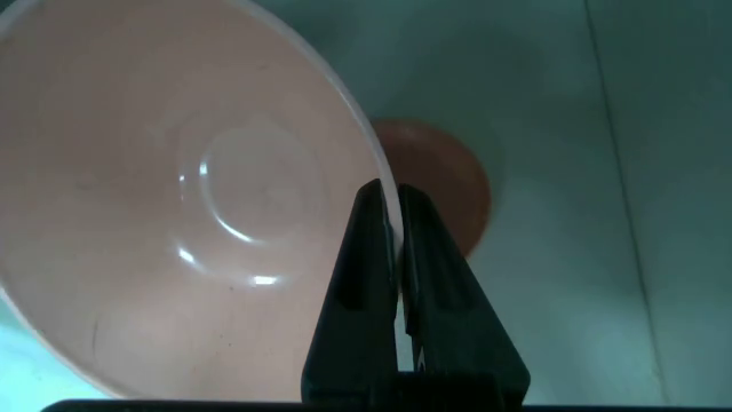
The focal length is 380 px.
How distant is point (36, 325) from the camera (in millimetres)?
151

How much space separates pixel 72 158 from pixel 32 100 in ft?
0.090

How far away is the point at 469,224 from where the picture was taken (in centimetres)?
27.6

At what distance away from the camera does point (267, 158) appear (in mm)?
177

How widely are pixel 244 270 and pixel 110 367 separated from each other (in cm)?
6.8

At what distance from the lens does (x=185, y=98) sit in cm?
16.8

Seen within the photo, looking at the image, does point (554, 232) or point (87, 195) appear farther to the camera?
point (554, 232)

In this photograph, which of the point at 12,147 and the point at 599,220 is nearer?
the point at 12,147

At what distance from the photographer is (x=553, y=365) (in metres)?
0.211

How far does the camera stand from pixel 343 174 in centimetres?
15.6

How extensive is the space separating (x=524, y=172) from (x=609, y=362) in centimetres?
14.5

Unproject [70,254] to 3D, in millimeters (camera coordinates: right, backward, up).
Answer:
(-132, -165, -22)

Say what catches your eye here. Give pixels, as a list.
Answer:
- darker red bowl (440, 177)

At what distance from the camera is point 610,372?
206 mm

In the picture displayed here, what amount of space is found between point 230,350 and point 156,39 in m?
0.138

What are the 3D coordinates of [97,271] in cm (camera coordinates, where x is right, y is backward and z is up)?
(-12.4, -17.1, -3.0)

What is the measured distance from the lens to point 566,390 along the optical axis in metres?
0.203
